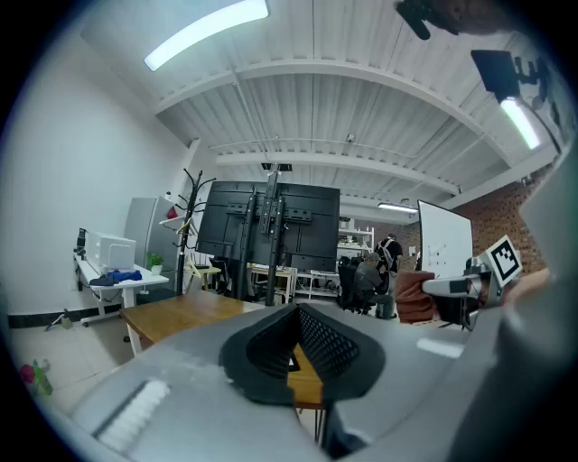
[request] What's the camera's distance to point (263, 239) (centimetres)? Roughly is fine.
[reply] 98cm
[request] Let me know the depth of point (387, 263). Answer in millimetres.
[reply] 2009mm
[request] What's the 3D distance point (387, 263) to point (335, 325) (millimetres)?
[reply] 2542mm
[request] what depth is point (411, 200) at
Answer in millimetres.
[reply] 2874mm
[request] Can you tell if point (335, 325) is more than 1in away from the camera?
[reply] yes
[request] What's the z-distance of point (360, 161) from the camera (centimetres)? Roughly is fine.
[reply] 202cm
